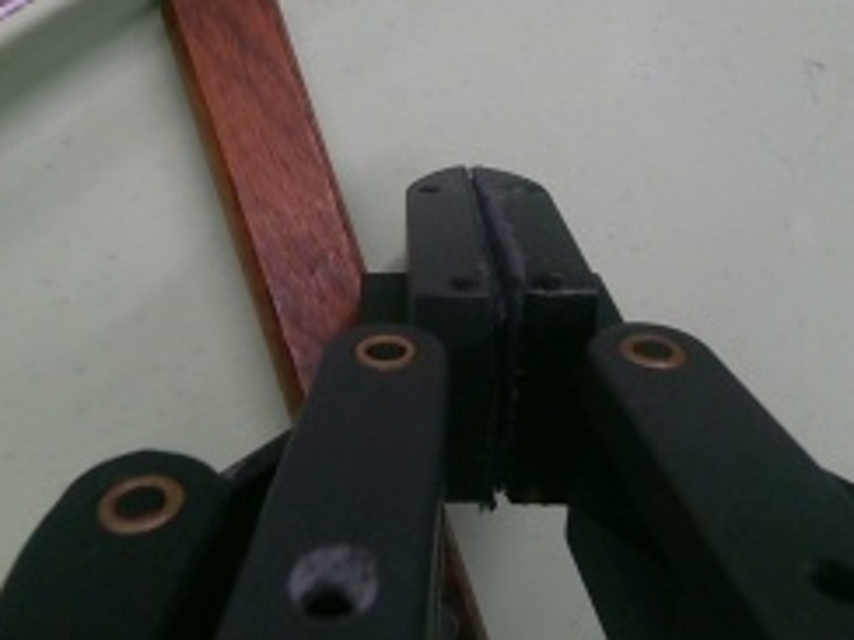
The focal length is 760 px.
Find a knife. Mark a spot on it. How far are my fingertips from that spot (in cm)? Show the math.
Where the fingertips would meet: pixel (459, 237), depth ≈ 11.2 cm
Knife: pixel (267, 180), depth ≈ 10.6 cm
Ahead = object depth - fingertip depth = 10.6 - 11.2 = -0.6 cm
Right of the fingertips ≈ -2.7 cm
Down from the fingertips ≈ -0.8 cm
Total distance = sqrt(ahead^2 + right^2 + down^2) = sqrt((-0.6)^2 + (-2.7)^2 + (-0.8)^2) = 2.9 cm
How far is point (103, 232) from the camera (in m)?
0.102
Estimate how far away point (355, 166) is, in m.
0.116
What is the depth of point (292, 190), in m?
0.106
